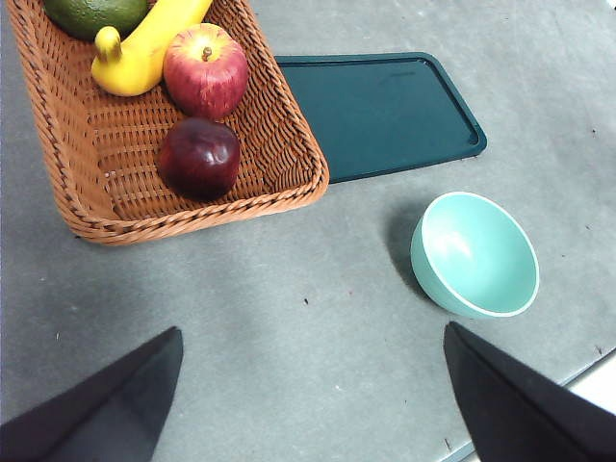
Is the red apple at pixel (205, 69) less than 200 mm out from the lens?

no

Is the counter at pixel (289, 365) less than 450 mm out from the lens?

yes

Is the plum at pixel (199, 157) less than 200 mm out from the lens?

no

